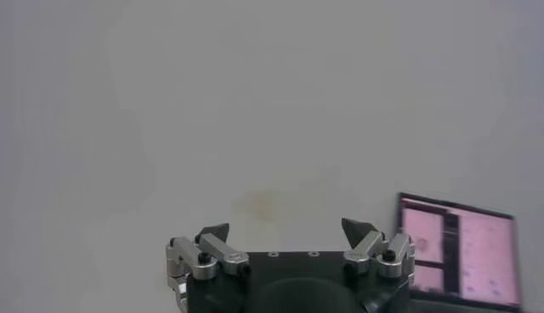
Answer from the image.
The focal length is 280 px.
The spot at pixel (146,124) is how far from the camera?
0.610 m from the camera.

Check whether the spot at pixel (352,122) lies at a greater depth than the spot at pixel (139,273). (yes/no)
yes

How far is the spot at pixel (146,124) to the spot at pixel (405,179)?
Around 0.627 m.

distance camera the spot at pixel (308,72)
Approximately 0.688 m.

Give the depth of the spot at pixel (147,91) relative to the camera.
I'd estimate 0.618 m.

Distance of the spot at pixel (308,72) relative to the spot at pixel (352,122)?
0.163 m

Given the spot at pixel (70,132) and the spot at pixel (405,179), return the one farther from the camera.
I think the spot at pixel (405,179).

